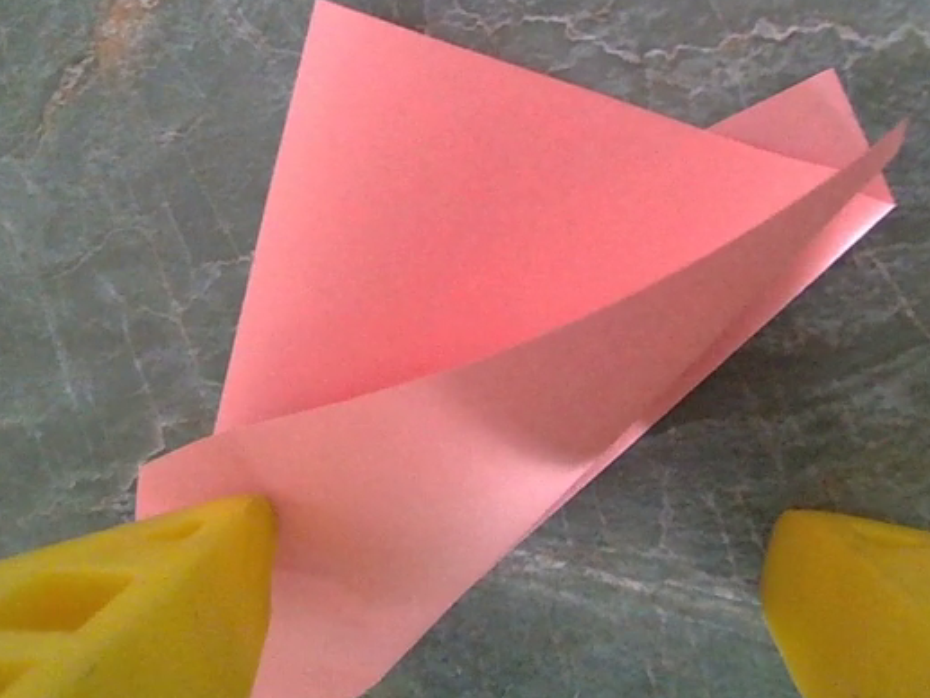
how far is the paper at <509, 261> away from the gripper tips
Round it.
Answer:
0.04 m
